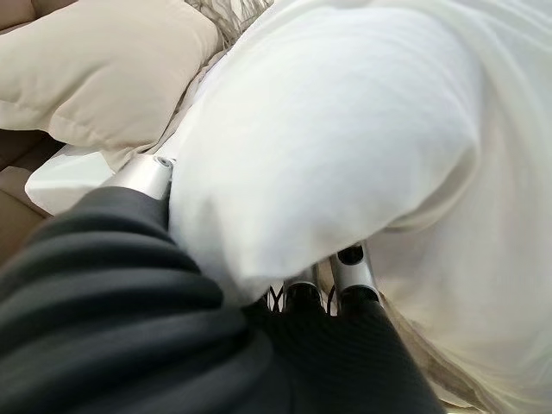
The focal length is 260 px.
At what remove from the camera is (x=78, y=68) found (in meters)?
0.46

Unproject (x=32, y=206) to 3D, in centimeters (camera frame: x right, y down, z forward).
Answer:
(-44.0, -0.8, 51.2)

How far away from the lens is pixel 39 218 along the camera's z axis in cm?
51.8

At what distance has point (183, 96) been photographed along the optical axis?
0.54 meters

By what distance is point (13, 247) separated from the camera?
19.06 inches

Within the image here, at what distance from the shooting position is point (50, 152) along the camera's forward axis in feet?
1.79

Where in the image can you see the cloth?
[345,146]

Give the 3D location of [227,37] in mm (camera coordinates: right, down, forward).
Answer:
(-75, -514, 761)

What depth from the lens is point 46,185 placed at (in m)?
0.50

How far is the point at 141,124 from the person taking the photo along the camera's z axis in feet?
1.58

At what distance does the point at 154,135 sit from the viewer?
48.6 centimetres
